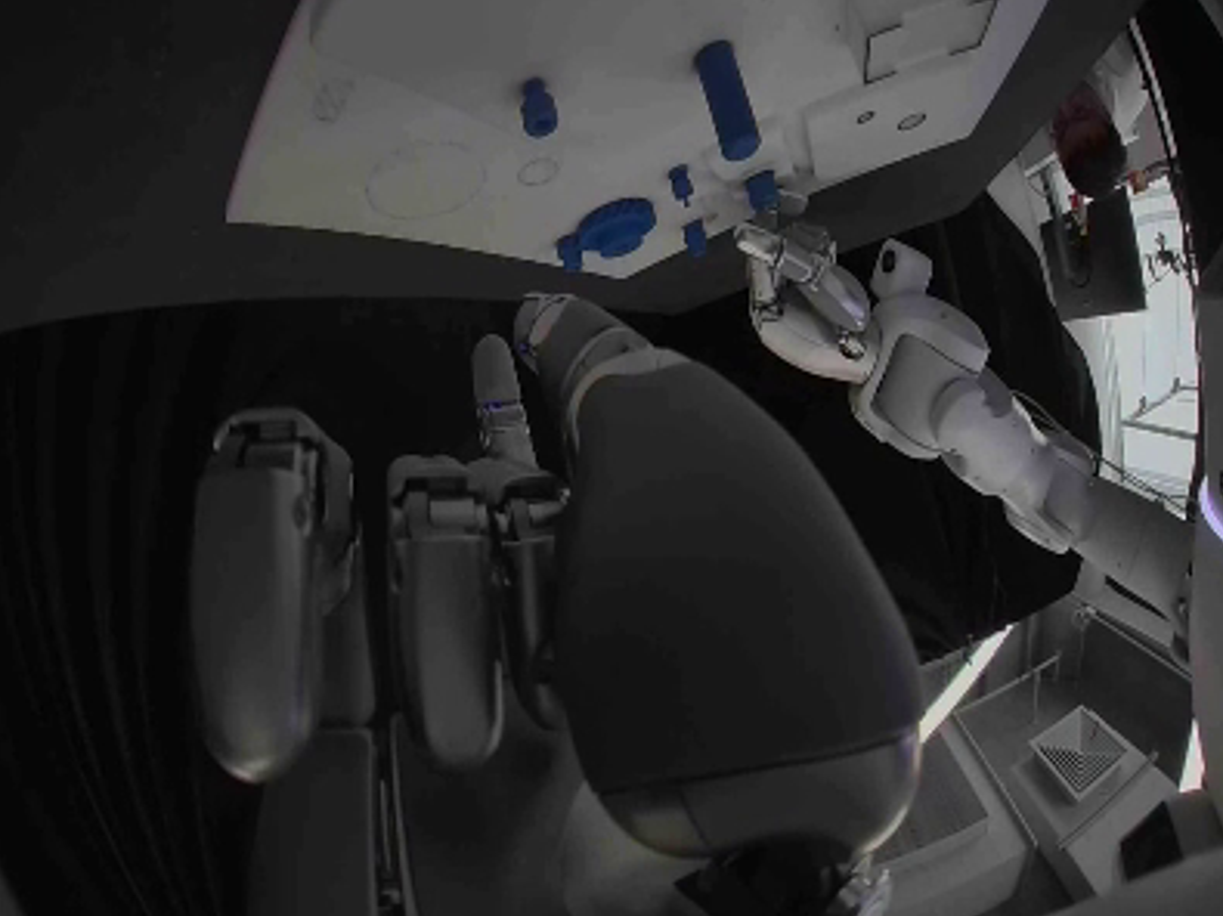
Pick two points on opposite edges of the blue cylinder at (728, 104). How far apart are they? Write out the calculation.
True size ≈ 4.0 cm
Opposite edges: (710, 46), (746, 158)
Apparent size = √((746 − 710)² + (158 − 46)²) = 118 px
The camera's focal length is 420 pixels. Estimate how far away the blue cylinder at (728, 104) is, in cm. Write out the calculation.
Depth = focal length × true size / apparent size = 420 × 4.0 / 118 = 14.2 cm
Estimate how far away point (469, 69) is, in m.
0.118
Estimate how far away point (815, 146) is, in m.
0.248
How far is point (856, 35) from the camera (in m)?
0.135
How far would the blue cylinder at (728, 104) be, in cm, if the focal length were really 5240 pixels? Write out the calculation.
Depth = focal length × true size / apparent size = 5240 × 4.0 / 118 = 177.6 cm
